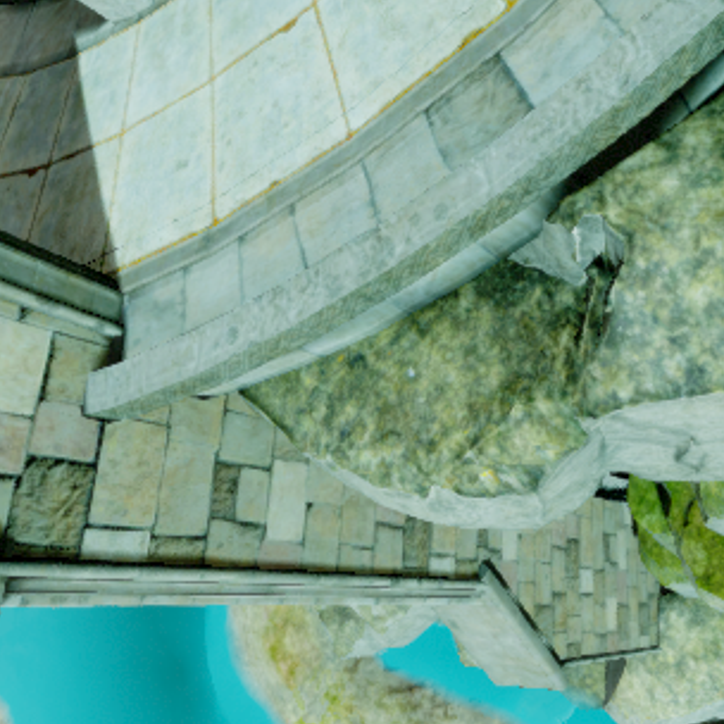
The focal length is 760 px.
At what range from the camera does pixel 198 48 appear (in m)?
5.07

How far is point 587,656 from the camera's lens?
359 inches

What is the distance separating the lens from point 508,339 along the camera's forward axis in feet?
13.2

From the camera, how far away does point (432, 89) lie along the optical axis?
11.9 ft

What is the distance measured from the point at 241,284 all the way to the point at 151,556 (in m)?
1.76

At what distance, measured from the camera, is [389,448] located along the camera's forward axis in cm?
424

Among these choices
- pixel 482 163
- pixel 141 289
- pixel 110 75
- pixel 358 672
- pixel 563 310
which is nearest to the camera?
pixel 482 163

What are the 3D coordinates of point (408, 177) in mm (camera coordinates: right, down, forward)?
(238, -876, 3583)

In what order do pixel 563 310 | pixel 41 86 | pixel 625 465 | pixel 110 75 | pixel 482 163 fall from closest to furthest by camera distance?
pixel 482 163 < pixel 563 310 < pixel 625 465 < pixel 110 75 < pixel 41 86

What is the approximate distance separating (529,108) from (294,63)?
171 centimetres

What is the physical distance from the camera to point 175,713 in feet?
98.7

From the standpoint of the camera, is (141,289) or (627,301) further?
(141,289)

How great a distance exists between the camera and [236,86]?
15.4 ft

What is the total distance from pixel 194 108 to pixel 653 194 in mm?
2921

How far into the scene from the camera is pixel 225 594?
524 centimetres

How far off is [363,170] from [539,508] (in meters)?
2.04

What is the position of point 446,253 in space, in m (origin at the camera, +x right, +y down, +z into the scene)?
(0.39, -0.49, 3.36)

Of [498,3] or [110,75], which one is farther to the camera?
[110,75]

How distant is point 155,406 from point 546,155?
254cm

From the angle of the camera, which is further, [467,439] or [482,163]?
[467,439]

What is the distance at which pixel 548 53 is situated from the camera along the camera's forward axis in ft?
10.6

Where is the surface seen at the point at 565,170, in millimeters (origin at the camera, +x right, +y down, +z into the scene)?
(864, -810, 3076)

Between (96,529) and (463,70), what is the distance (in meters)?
3.14
